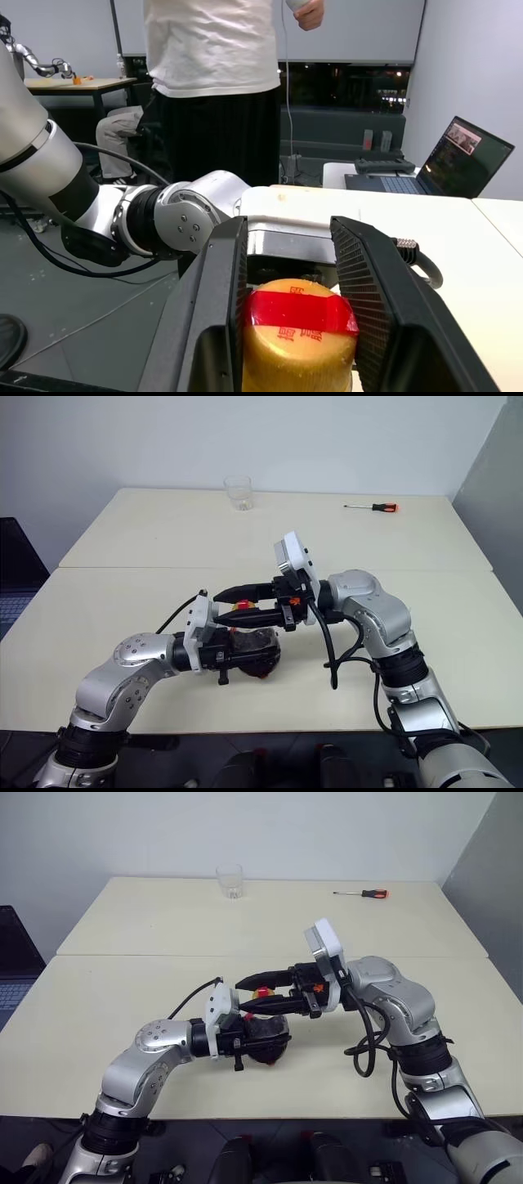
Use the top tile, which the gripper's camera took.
What's the z-distance of the person at column 212, row 58 from the camera? Use cm. Just the number.

85

Which has the lower depth value, the spot at column 316, row 346 or the spot at column 224, row 21?

spot at column 316, row 346

What distance is the spot at column 116, row 239 from the camera at? Use cm. Just the number.

28

distance from camera to the spot at column 179, row 200? Use cm. Just the number.

23

Measure how much further back the spot at column 190, row 73 is relative to the spot at column 289, row 353. Use cm. Just the number.

80

